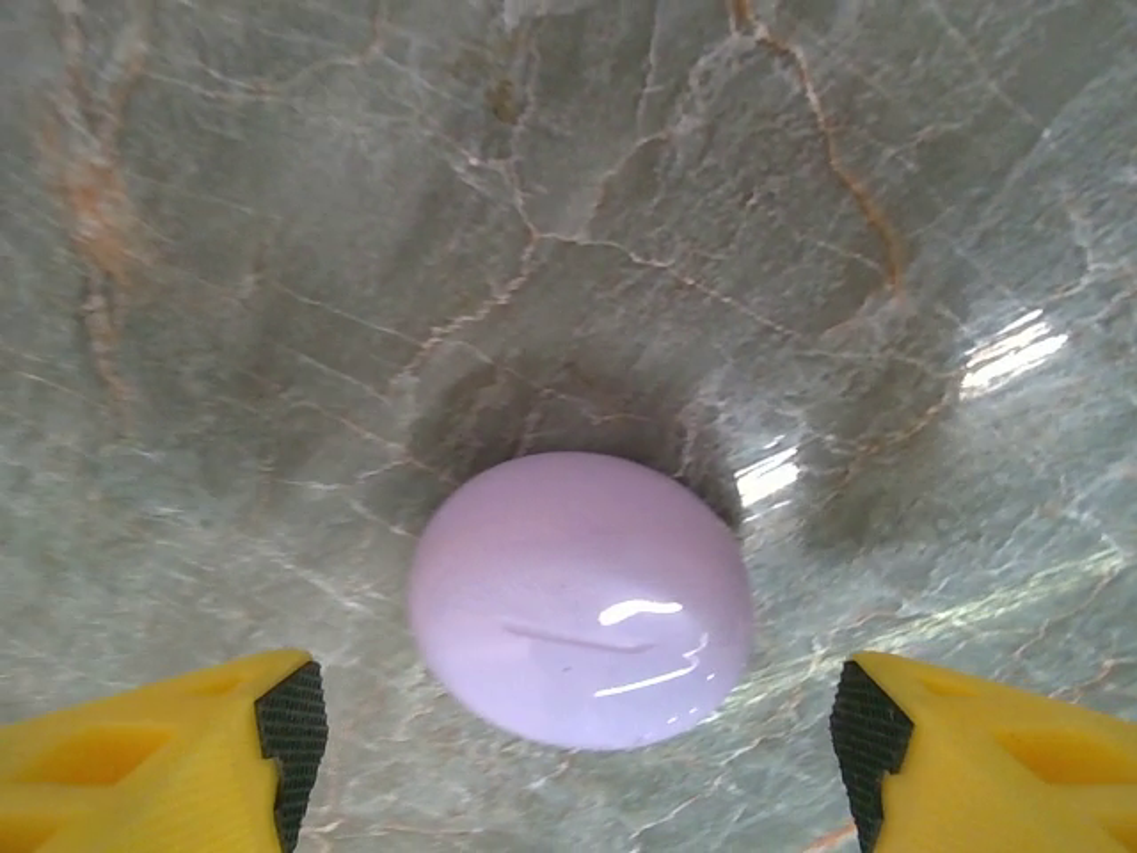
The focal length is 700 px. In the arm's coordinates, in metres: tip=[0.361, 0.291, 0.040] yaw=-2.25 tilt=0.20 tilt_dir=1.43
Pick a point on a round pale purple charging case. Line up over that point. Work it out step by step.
Round pale purple charging case: pixel (581, 613)
Where the gripper would land: (578, 681)
Offset right in the picture ≈ 0.000 m
Offset up in the picture ≈ 0.013 m
Picture right, in the arm's axes = (cos(yaw), sin(yaw)) = (cos(-2.25), sin(-2.25)) = (-0.628, -0.778)
Picture up, in the arm's axes = (-sin(yaw), cos(yaw)) = (0.778, -0.628)
Move = offset right × picture right + offset up × picture up = 0.000 × (-0.628, -0.778) + 0.013 × (0.778, -0.628) = (0.010, -0.008) m
New position = tip + move = (0.361, 0.291) + (0.010, -0.008) = (0.371, 0.283) m
Length of the move = √(0.010² + (-0.008)²) = 0.013 m
Lined up before moving (within 0.02 m)? 0.013 < 0.02, so yes
